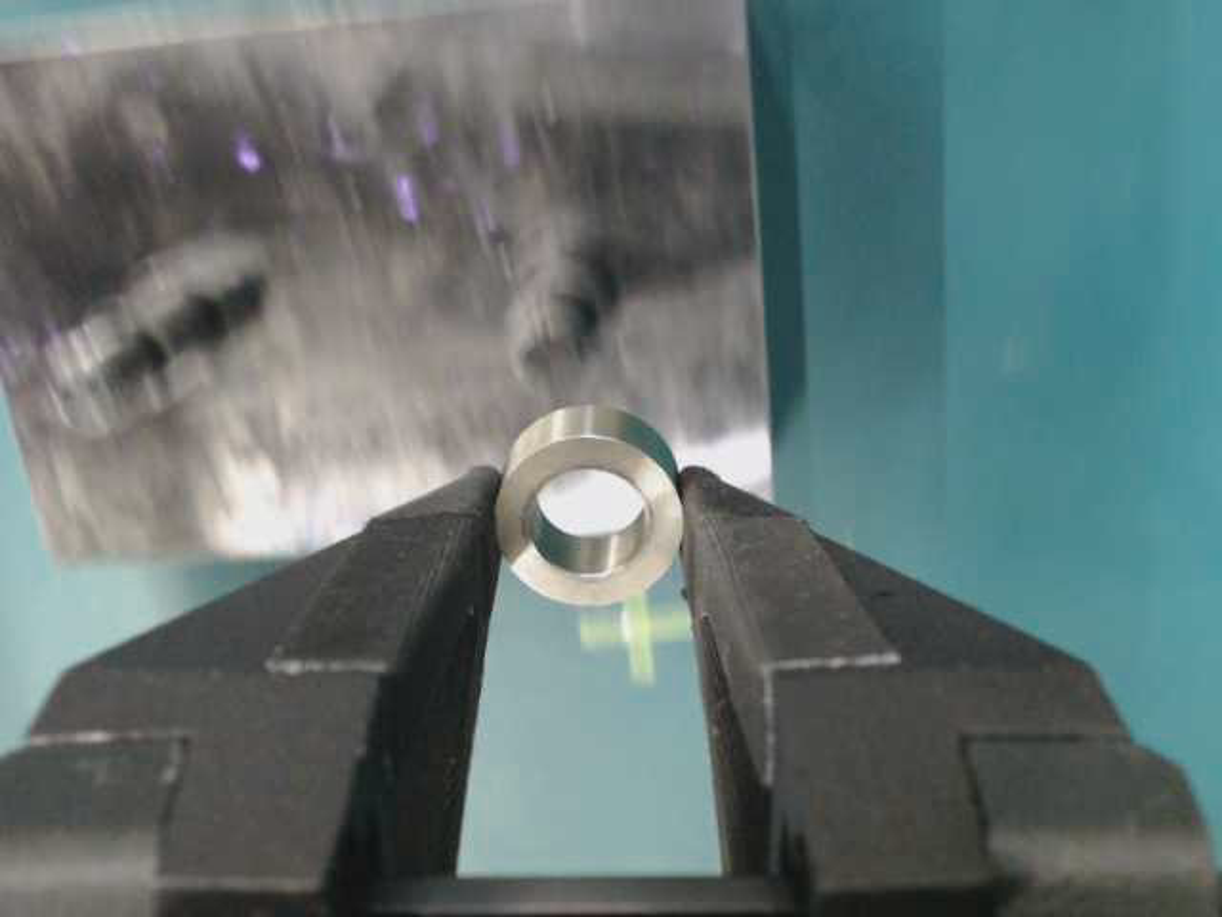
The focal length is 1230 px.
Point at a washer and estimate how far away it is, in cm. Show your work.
Location: (608, 568)
Edges: (589, 405), (589, 604)
Apparent span = 604 - 405 = 199 px
Real span ≈ 2.6 cm
Distance = focal length * real span / apparent span = 1230 * 2.6 / 199 = 16.1 cm
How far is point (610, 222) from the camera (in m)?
0.224
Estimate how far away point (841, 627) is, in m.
0.097
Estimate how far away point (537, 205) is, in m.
0.223
